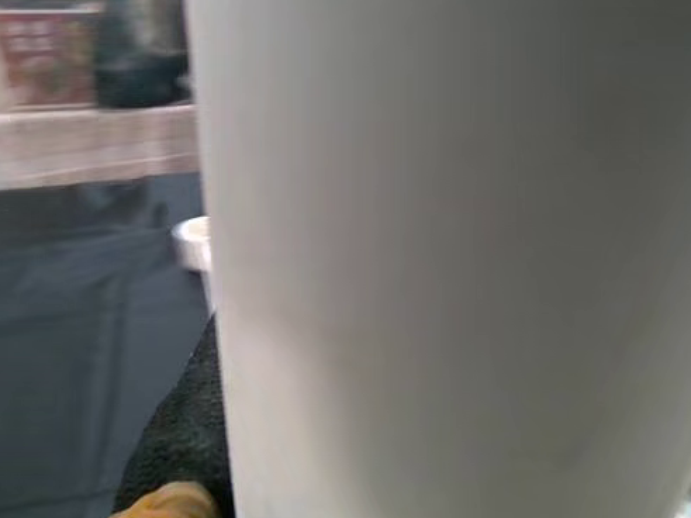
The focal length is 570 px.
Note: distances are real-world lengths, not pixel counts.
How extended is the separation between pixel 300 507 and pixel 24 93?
1.307 metres

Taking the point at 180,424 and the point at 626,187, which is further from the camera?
the point at 180,424

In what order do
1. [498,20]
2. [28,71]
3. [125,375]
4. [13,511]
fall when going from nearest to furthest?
[498,20]
[13,511]
[125,375]
[28,71]

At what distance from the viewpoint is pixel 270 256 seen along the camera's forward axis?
0.189 ft

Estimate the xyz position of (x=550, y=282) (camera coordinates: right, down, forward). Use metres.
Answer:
(0.018, 0.002, 0.051)

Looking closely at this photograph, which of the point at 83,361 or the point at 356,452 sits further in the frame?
the point at 83,361

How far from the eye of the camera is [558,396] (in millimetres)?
55

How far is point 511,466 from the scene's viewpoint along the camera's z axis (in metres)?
0.059

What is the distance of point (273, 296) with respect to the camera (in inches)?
2.32

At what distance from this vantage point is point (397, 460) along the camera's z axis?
0.198ft

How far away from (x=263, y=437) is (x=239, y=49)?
0.139ft

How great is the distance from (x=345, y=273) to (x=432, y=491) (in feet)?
0.087

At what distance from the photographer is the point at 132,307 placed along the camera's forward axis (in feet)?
1.604

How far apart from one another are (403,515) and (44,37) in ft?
4.213

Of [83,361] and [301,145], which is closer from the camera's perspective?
[301,145]

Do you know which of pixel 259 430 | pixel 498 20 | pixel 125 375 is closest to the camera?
pixel 498 20

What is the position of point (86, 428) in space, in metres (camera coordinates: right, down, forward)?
(-0.167, 0.109, 0.363)

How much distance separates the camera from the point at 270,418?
0.065 metres

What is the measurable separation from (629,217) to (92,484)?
34.9 centimetres

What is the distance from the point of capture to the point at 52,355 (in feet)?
1.411

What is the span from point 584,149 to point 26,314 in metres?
0.526

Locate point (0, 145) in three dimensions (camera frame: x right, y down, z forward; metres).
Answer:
(-0.695, -0.229, 1.140)

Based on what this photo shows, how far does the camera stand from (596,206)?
0.157 ft
